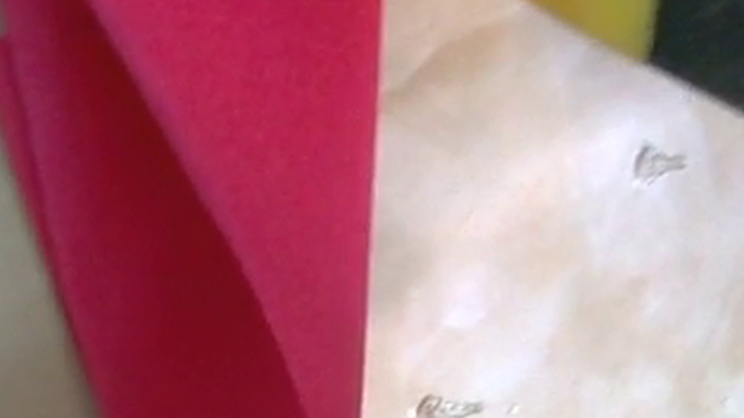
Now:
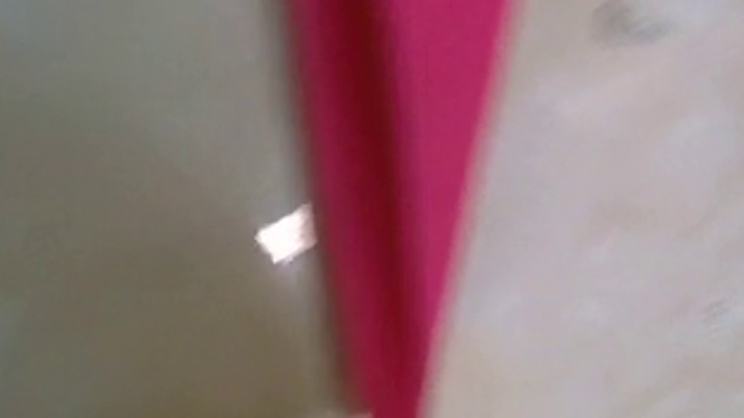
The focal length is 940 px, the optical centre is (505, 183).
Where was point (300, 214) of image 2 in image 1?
out of view
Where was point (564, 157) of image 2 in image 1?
out of view
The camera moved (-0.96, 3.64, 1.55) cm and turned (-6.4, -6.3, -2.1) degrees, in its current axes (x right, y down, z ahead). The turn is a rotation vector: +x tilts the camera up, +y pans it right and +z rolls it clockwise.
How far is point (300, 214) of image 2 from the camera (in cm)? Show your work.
In image 1: out of view, so can't triangulate
Estimated depth: about 9.5 cm
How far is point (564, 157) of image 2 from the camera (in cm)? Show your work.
In image 1: out of view, so can't triangulate
Estimated depth: about 11.7 cm
